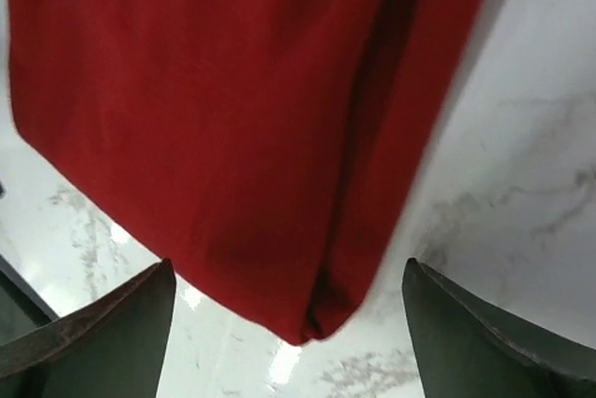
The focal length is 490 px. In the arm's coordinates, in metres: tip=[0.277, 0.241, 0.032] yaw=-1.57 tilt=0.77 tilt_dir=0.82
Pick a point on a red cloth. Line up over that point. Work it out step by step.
Red cloth: at (231, 71)
Spot straight below the gripper: (303, 265)
Gap right in the image ≈ -0.023 m
Gap up in the image ≈ 0.059 m
Image right, in the arm's axes = (cos(yaw), sin(yaw)) = (cos(-1.57), sin(-1.57)) = (0.001, -1.000)
Image up, in the arm's axes = (-sin(yaw), cos(yaw)) = (1.000, 0.001)
Move = gap right × image right + gap up × image up = -0.023 × (0.001, -1.000) + 0.059 × (1.000, 0.001) = (0.059, 0.023) m
Goal = tip + move = (0.277, 0.241) + (0.059, 0.023) = (0.336, 0.264) m
Distance to move = √(0.059² + 0.023²) = 0.063 m
Already lined up (within 0.02 m)? 0.063 ≥ 0.02, so no
